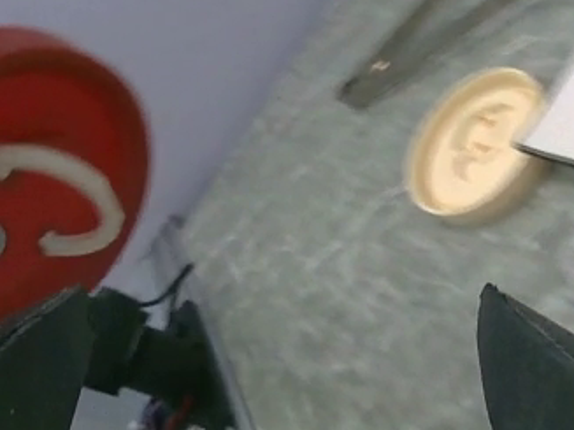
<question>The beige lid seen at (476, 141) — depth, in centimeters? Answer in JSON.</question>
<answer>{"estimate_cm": 49.6}</answer>
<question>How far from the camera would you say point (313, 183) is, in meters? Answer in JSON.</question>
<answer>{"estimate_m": 0.665}</answer>
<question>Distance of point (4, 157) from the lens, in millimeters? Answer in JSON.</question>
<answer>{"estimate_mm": 224}</answer>
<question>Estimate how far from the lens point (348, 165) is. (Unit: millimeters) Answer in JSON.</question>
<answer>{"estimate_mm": 630}</answer>
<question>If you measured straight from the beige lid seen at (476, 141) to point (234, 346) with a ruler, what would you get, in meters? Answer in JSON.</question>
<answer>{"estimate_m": 0.295}</answer>
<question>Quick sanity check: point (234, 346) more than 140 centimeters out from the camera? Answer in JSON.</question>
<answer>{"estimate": false}</answer>
